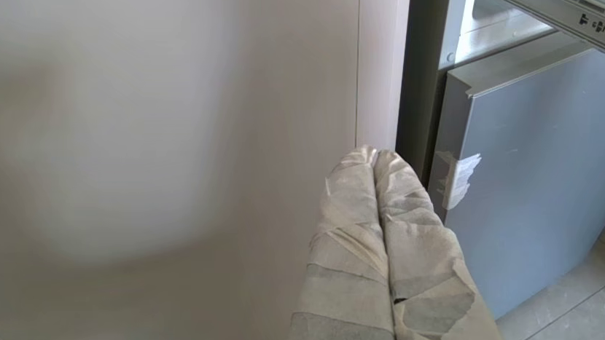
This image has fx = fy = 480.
[request] How much distance separates the camera from point (x=299, y=107) in centimetres?
[reply] About 54.2 centimeters.
[request] Between point (x=82, y=11) and the drawer near (x=601, y=25), what's the distance in centimetres?
[reply] About 47.3 centimeters.
[request] Find the distance between the drawer near (x=601, y=25) and the camera. In centimetres, please.
[reply] About 46.7 centimeters.
[request] Is it more than 130 centimeters from the camera to point (x=54, y=277)?
[reply] No.
[request] Roughly how far is point (x=401, y=38) from point (x=54, y=277) in the actual scene in centimetres?
[reply] About 46.4 centimeters.
[request] Depth check: which is nearer the camera, point (x=401, y=38) or point (x=514, y=260)?
[reply] Point (x=401, y=38).
